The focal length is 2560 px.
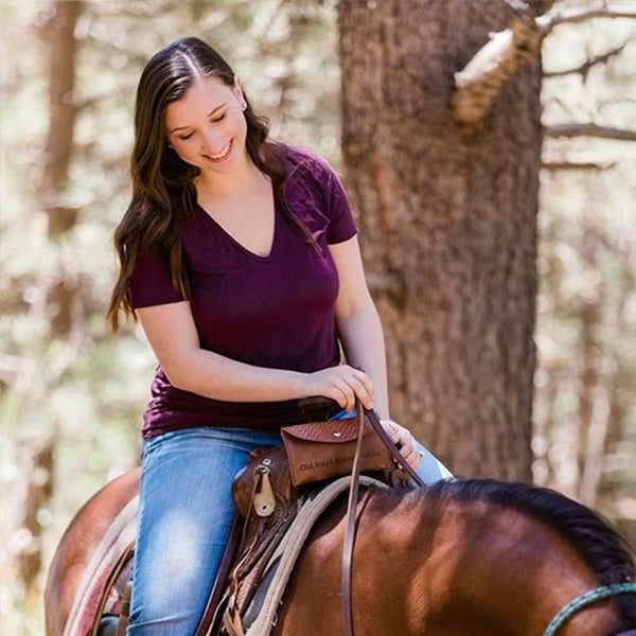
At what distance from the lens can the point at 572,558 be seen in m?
5.23

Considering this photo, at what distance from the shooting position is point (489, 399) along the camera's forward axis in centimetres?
1150

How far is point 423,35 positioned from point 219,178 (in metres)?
4.05

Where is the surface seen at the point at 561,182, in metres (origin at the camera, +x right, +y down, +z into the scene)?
(2.88, -1.60, 30.31)

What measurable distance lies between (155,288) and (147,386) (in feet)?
43.0

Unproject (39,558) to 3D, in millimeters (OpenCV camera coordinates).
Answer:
(-2102, 1813, 19312)

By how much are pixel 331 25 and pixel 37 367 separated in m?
3.93

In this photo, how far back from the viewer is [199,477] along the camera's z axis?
6.89 m

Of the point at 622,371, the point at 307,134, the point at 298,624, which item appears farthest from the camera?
the point at 622,371

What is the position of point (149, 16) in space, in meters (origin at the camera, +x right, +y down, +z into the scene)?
(-1.30, -2.34, 19.84)

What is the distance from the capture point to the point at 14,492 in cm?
2123

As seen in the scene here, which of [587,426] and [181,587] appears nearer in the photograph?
[181,587]

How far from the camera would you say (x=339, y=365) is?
23.5 ft

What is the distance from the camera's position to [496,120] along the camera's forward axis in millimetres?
11320

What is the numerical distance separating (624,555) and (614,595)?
0.84 ft

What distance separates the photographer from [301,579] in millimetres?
6316

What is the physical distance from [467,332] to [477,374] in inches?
7.7

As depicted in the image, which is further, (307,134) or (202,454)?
(307,134)

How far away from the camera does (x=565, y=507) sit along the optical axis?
5.43 m

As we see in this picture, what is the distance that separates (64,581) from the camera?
8.72m

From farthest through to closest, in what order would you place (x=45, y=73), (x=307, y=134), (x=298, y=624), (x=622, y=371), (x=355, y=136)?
(x=622, y=371)
(x=45, y=73)
(x=307, y=134)
(x=355, y=136)
(x=298, y=624)

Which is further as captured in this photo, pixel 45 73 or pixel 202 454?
pixel 45 73

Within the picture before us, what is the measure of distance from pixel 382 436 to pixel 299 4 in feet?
28.6
